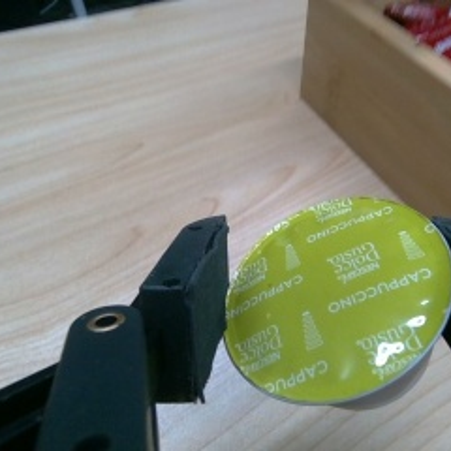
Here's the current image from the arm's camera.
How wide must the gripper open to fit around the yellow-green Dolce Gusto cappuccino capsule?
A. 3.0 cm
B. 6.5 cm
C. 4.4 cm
C
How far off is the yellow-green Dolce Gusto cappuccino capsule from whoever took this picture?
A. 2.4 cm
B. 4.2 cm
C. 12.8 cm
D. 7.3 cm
D
